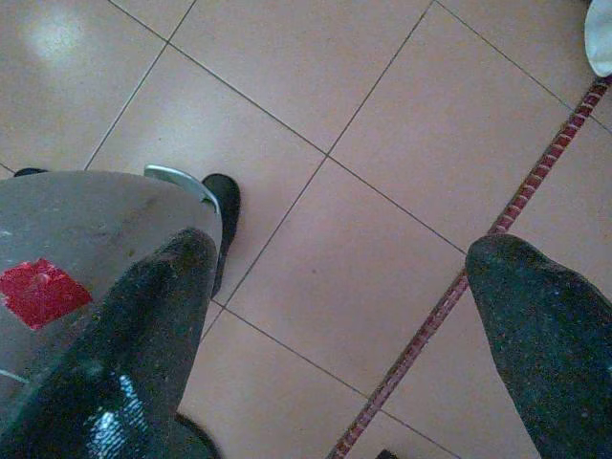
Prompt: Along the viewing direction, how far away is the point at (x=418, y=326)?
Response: 0.663 m

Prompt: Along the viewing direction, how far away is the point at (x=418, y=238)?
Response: 0.644 m

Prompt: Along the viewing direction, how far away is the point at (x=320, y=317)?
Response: 0.651 m

